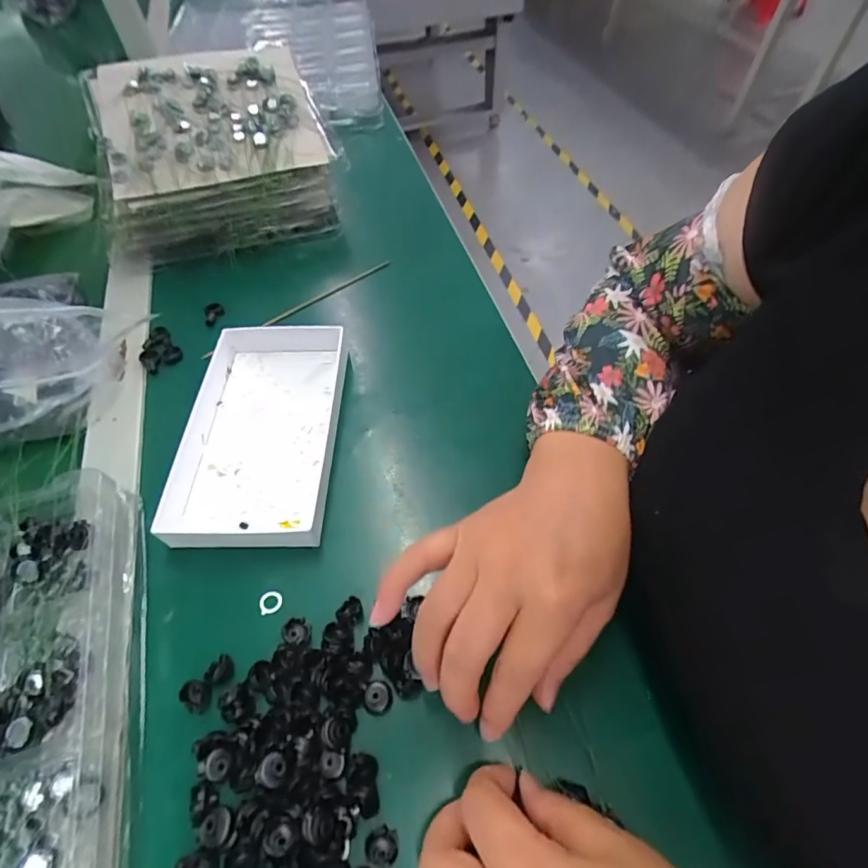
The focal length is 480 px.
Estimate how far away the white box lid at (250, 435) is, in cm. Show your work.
Opposite edges: (248, 326), (248, 547)
Actual size: about 16.1 cm
Apparent size = 547 - 326 = 221 px
Distance = focal length * actual size / apparent size = 480 * 16.1 / 221 = 35.0 cm
